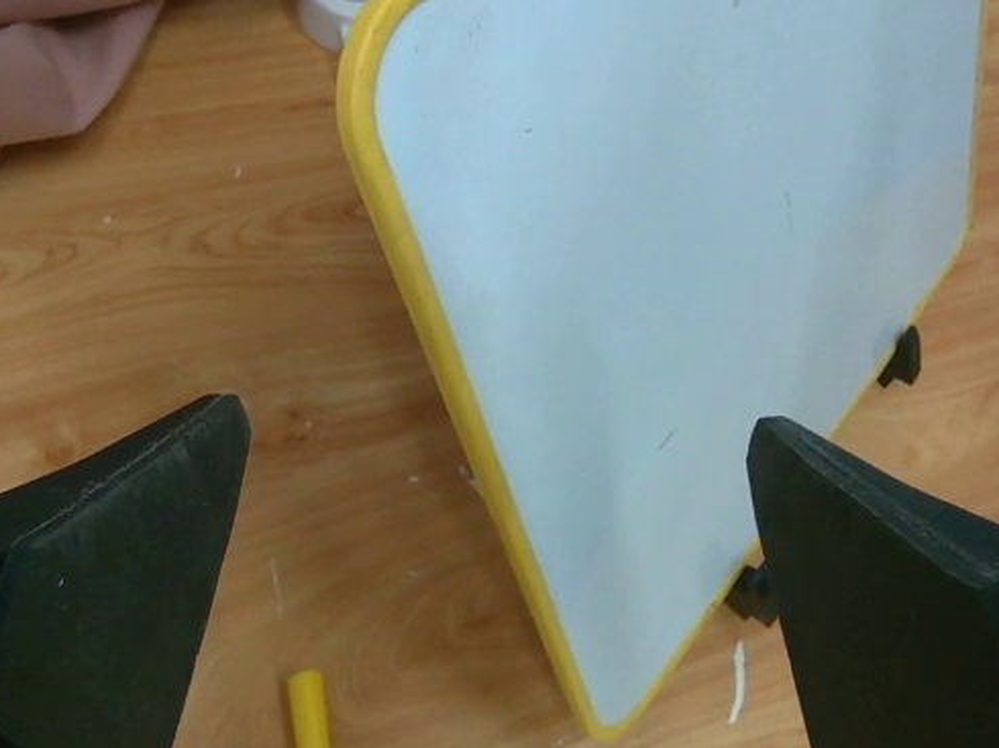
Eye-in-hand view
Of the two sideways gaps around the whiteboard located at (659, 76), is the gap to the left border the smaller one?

No

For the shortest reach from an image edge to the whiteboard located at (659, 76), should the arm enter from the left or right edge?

Right

